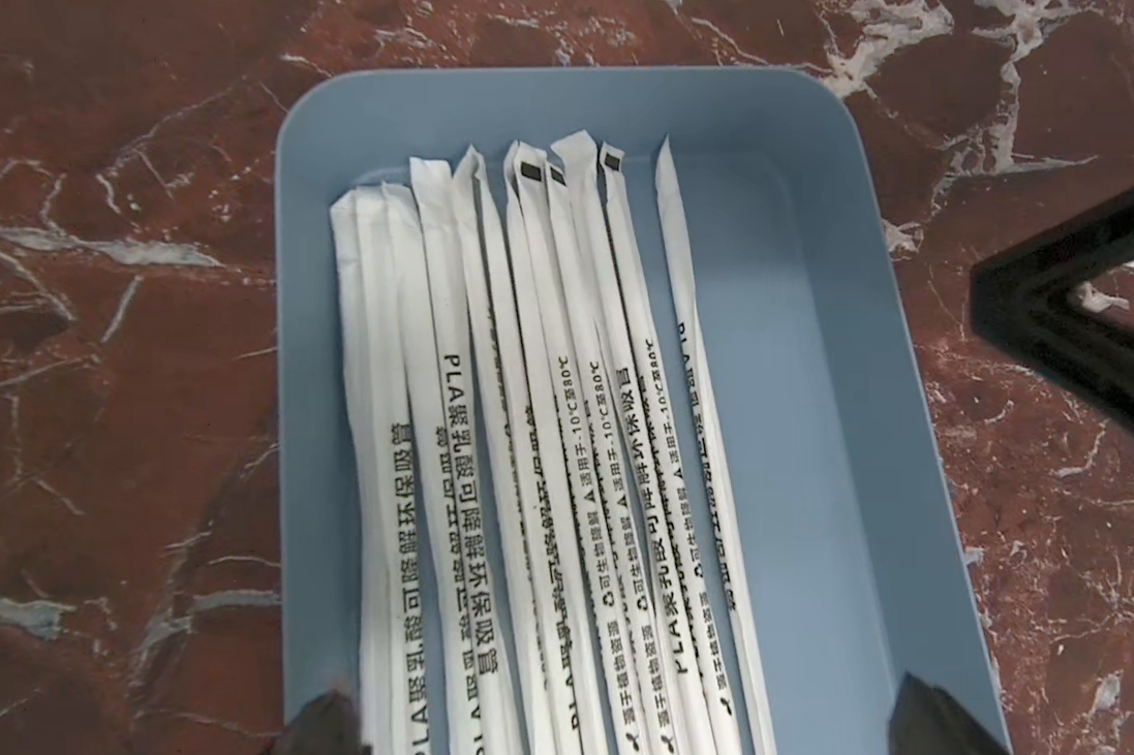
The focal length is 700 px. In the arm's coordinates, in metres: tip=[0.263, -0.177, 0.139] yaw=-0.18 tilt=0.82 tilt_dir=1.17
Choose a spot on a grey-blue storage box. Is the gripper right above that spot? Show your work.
Grey-blue storage box: at (867, 615)
Spot straight below the gripper: (536, 641)
Error right in the image ~ 0.109 m
Error up in the image ~ 0.006 m
Image right, in the arm's axes = (cos(yaw), sin(yaw)) = (cos(-0.18), sin(-0.18)) = (0.984, -0.179)
Image up, in the arm's axes = (-sin(yaw), cos(yaw)) = (0.179, 0.984)
Move = error right * image right + error up * image up = 0.109 * (0.984, -0.179) + 0.006 * (0.179, 0.984) = (0.108, -0.014) m
New position = tip + move = (0.263, -0.177) + (0.108, -0.014) = (0.371, -0.191) m
Distance to move = sqrt(0.108**2 + (-0.014)**2) = 0.109 m
Lined up (within 0.02 m)? 0.109 >= 0.02, so no
